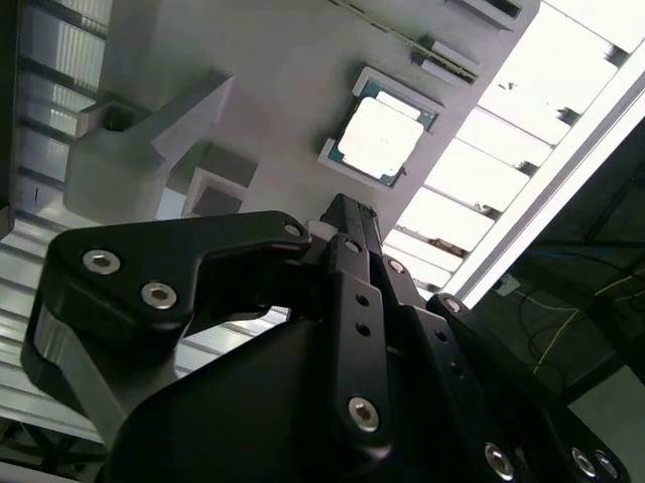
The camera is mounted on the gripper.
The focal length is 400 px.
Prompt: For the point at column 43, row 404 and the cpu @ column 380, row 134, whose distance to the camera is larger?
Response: The point at column 43, row 404.

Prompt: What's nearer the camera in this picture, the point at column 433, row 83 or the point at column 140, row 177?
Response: The point at column 140, row 177.

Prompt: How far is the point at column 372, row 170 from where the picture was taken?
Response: 10.2 inches.

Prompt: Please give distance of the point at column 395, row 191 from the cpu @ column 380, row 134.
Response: 2.0 inches.

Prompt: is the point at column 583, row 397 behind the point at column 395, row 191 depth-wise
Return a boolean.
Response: True

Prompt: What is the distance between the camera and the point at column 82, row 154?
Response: 4.9 inches.

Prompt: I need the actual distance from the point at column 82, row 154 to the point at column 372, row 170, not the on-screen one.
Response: 6.8 inches.

